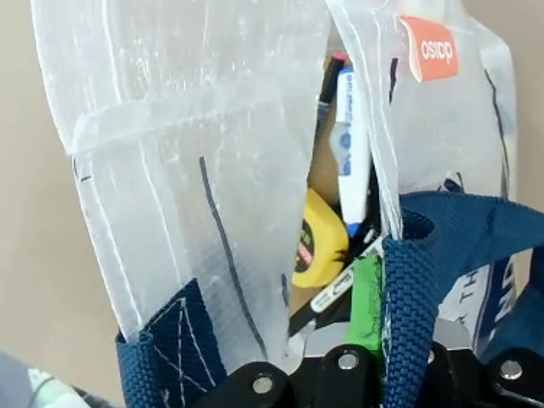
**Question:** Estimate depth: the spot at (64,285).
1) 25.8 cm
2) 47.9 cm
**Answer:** 2

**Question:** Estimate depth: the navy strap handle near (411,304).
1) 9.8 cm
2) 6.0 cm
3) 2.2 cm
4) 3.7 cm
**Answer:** 1

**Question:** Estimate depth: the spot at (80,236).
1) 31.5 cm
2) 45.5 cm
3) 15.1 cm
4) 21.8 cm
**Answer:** 2

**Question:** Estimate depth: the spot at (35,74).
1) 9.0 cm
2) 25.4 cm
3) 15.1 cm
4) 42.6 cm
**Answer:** 4

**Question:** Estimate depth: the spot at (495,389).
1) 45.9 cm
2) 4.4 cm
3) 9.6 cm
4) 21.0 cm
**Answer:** 3

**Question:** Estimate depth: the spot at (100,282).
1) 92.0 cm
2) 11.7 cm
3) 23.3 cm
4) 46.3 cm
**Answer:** 4

